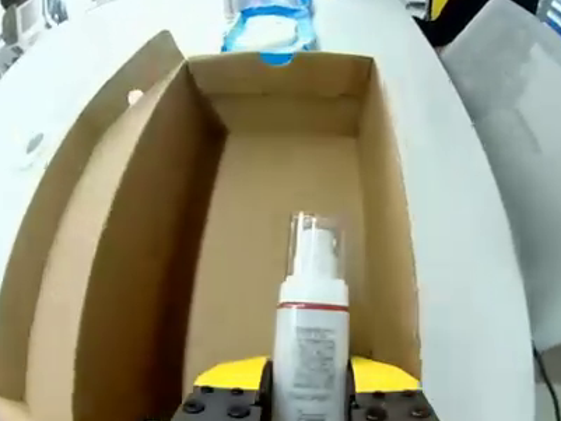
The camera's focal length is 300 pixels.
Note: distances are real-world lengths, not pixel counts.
[request] Distance, the spot at pixel <277, 371> to the spot at pixel <239, 24>?
[reply] The 3D distance between the spot at pixel <277, 371> and the spot at pixel <239, 24> comes to 423 millimeters.
[request] Distance, the spot at pixel <323, 38> to the spot at pixel <136, 369>?
[reply] The 3D distance between the spot at pixel <323, 38> and the spot at pixel <136, 369> comes to 465 millimeters.
[request] Distance, the spot at pixel <392, 287> to the spot at pixel <168, 66>?
[reply] The 3D distance between the spot at pixel <392, 287> and the spot at pixel <168, 66> comes to 248 millimeters.
